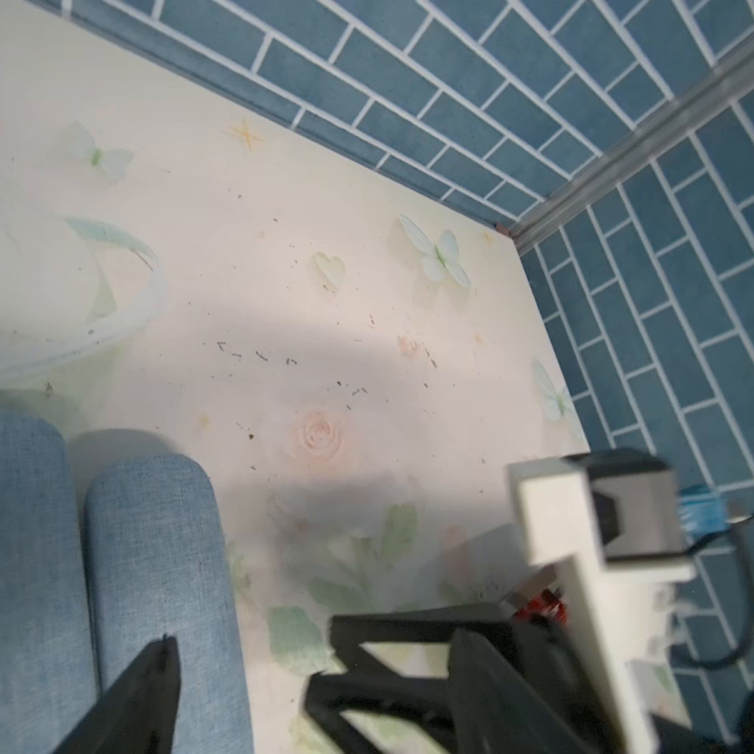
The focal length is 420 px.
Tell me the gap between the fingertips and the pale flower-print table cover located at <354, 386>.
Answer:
26.3 centimeters
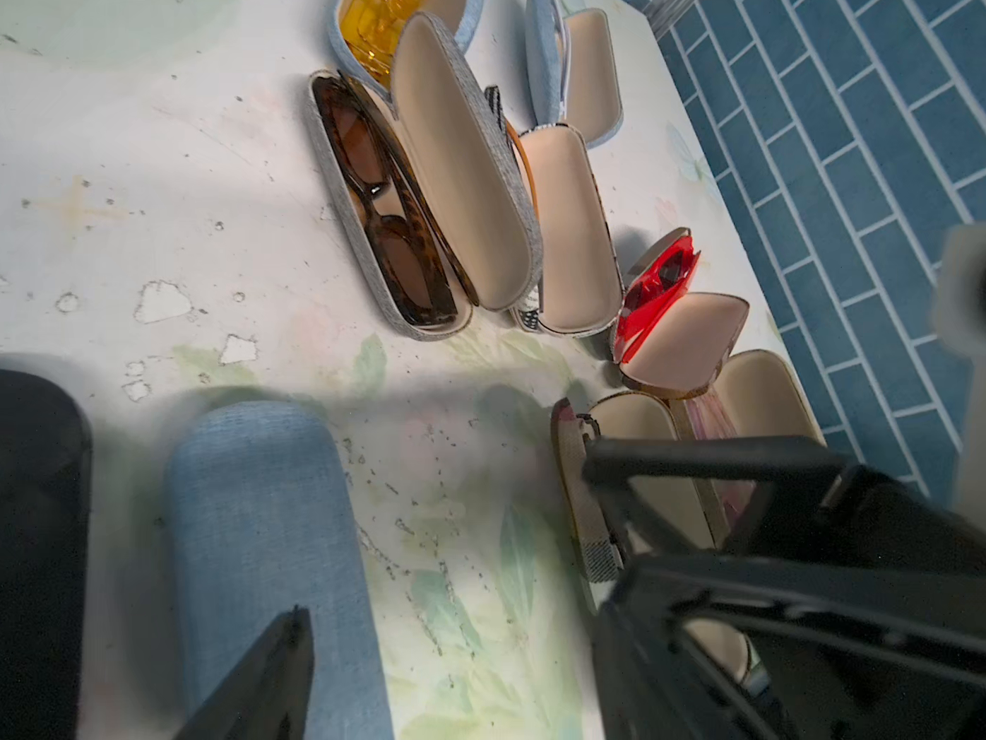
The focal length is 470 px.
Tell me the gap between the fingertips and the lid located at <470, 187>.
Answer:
20.4 centimeters
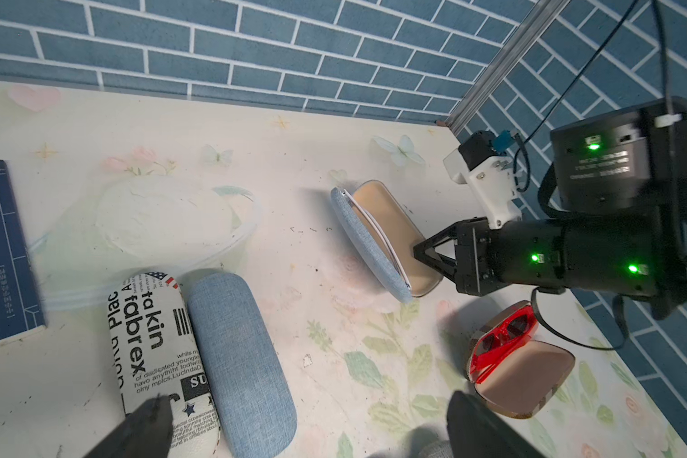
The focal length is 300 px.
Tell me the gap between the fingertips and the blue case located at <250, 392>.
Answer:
17.9 centimeters
